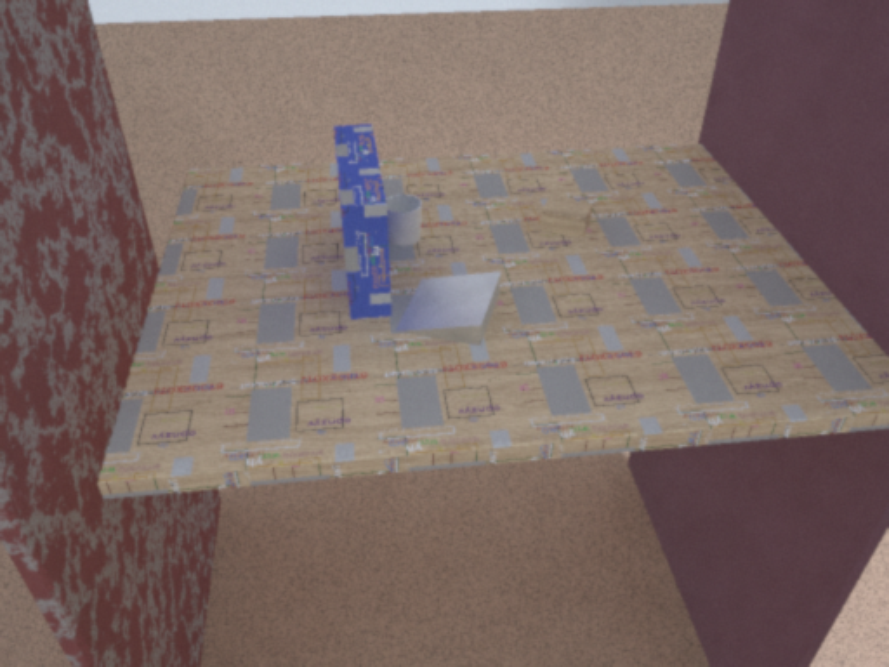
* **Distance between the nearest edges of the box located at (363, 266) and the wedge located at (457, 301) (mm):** 14 mm
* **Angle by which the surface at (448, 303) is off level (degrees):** 16°
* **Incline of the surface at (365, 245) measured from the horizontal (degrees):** 90°
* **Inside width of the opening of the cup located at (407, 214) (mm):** 55 mm
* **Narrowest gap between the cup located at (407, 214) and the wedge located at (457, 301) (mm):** 95 mm
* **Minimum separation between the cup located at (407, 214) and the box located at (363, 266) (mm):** 9 mm
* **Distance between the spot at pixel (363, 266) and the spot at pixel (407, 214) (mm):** 191 mm
